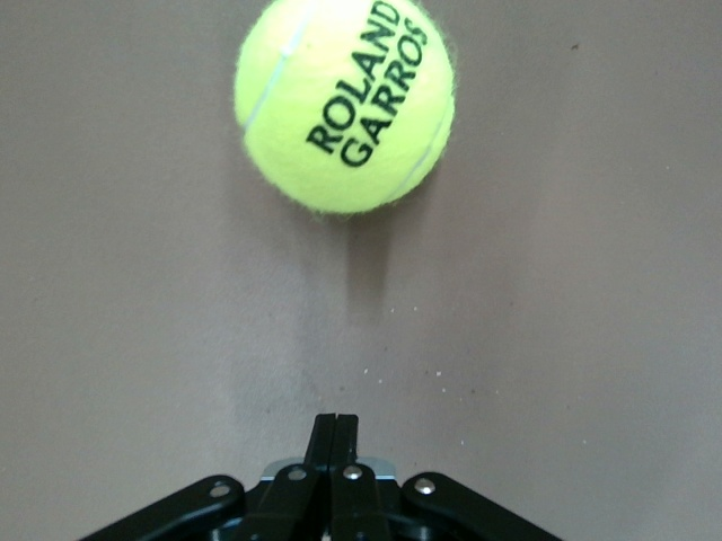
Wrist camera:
Measure how far the ball at (344, 104) and the point at (437, 331) are from each other. [centimeters]
12.7
Measure how far the point at (447, 272) and the point at (23, 87) are from each other. [centimeters]
18.1
Measure how far the point at (106, 470) and the point at (89, 150) are from each other. [centimeters]
16.4
